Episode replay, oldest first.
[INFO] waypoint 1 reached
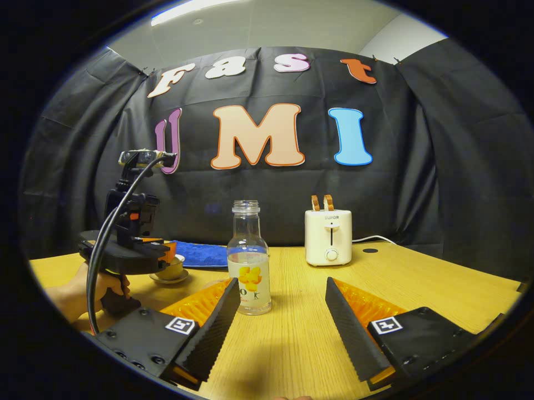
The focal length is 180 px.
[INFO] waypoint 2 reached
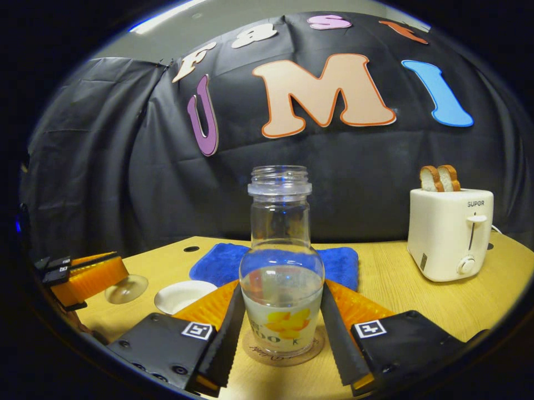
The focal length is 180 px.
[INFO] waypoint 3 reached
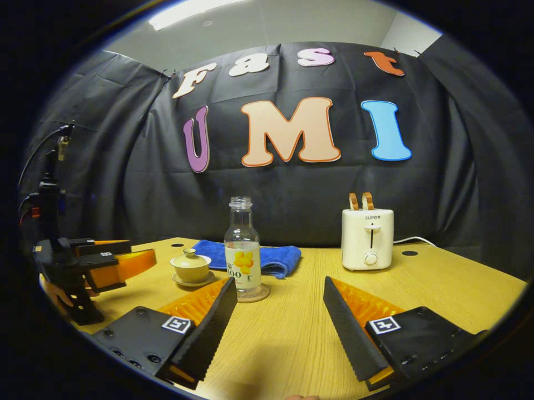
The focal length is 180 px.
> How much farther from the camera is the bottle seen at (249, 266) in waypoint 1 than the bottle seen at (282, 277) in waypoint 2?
4.8 inches
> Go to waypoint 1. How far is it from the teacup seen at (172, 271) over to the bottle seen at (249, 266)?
8.0 inches
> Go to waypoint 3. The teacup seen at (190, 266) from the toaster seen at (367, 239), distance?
15.1 inches
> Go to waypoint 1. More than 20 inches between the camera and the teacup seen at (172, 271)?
No
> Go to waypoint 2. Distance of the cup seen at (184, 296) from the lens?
7.2 inches
